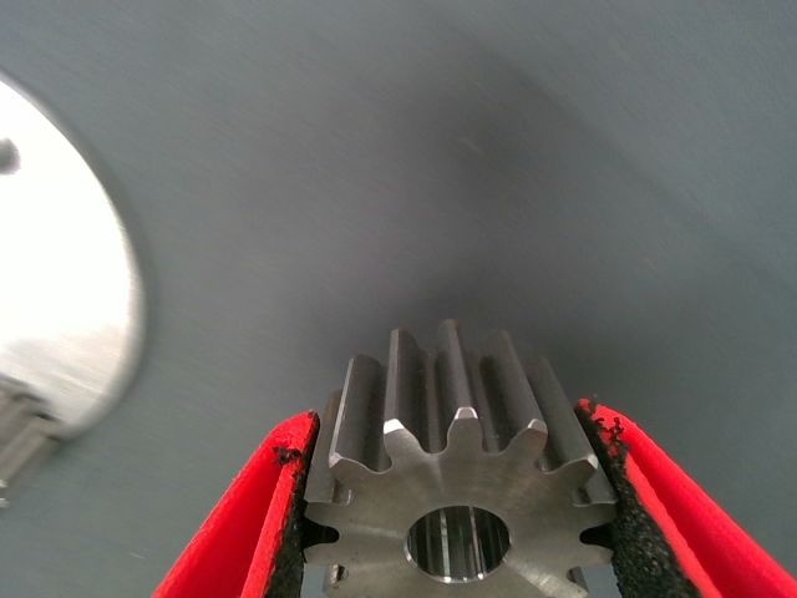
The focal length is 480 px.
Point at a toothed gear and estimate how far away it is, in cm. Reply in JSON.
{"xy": [457, 482], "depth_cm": 7.1}
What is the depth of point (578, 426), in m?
0.076
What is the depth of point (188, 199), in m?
0.142
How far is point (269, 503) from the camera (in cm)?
7.0
